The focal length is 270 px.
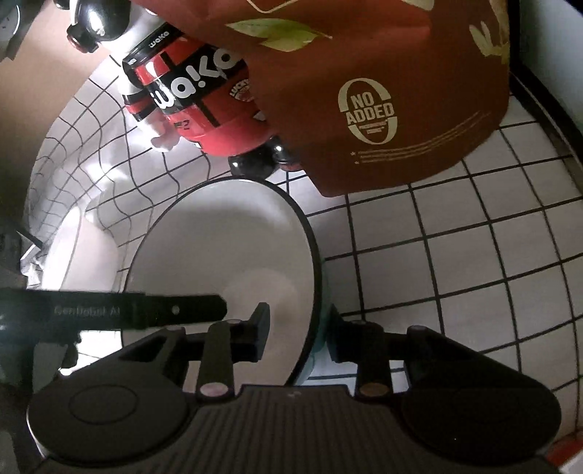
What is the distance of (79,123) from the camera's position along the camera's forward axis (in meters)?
0.273

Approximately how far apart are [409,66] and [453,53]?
27 millimetres

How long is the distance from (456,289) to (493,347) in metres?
0.044

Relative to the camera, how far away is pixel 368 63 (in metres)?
0.094

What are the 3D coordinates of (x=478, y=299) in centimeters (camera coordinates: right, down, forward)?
(11.1, 3.2, 13.4)

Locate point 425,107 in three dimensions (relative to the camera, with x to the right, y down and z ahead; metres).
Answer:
(0.067, -0.070, 0.115)

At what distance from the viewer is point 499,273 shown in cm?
13.2

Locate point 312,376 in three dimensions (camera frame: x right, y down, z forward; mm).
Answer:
(12, 84, 161)

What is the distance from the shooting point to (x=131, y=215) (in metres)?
0.322

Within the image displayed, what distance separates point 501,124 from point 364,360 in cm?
22.0

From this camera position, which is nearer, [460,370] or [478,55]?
[460,370]

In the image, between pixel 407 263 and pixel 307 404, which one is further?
pixel 407 263

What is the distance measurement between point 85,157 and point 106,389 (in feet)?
1.252

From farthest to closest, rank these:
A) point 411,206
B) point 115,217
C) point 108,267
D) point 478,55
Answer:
point 115,217, point 108,267, point 411,206, point 478,55

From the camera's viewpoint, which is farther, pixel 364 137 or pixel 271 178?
pixel 271 178

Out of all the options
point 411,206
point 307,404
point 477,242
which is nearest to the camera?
point 307,404

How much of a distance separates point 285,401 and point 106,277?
1.077 ft

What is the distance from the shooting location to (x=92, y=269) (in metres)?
0.259

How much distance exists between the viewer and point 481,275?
0.452 ft

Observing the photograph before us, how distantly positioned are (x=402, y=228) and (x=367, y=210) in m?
0.029

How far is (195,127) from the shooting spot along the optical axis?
162 mm

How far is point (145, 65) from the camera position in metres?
0.120

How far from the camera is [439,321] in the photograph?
0.141 m
